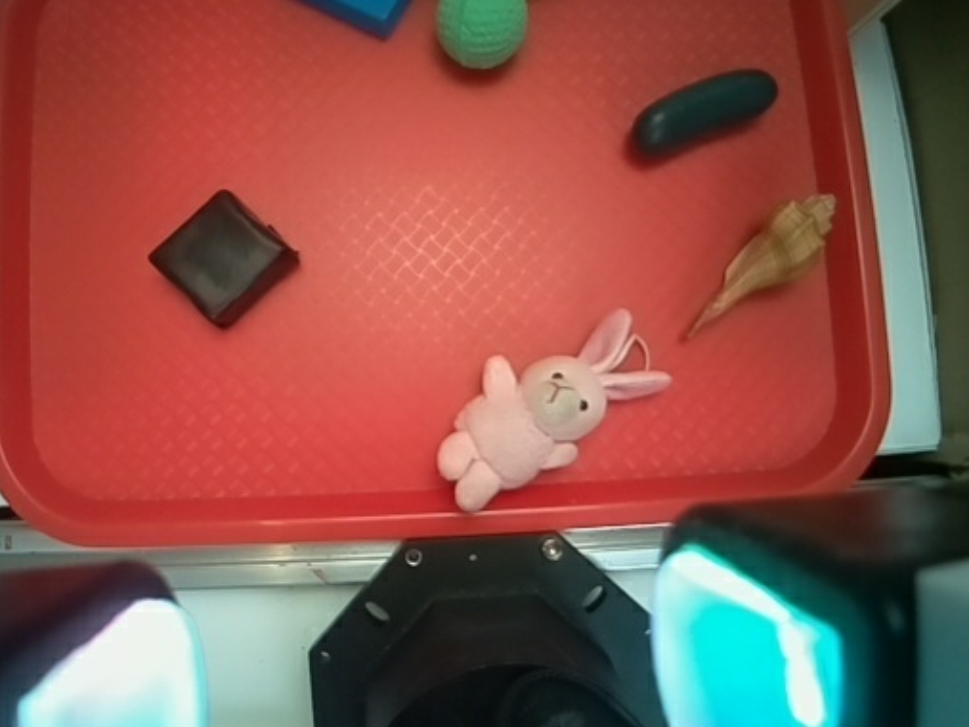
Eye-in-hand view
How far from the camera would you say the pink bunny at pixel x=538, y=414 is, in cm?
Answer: 25
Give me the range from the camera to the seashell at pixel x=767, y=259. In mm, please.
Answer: 262
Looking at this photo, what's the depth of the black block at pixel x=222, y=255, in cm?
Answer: 26
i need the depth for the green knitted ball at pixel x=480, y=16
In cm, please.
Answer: 26
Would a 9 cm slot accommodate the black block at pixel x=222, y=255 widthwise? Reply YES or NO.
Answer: YES.
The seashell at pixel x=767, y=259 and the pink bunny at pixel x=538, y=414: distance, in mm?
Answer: 120
